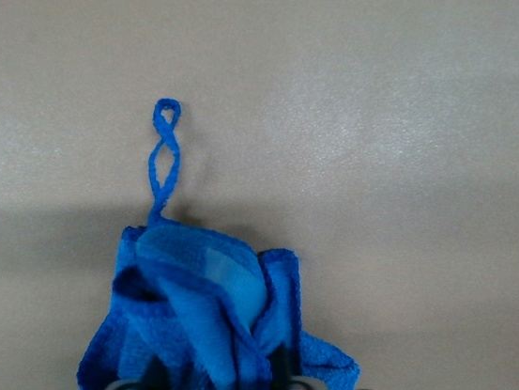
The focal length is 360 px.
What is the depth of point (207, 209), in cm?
15.8
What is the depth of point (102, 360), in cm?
13.6
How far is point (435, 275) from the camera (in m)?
0.16
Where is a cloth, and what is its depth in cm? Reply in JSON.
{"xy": [207, 305], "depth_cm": 10.8}
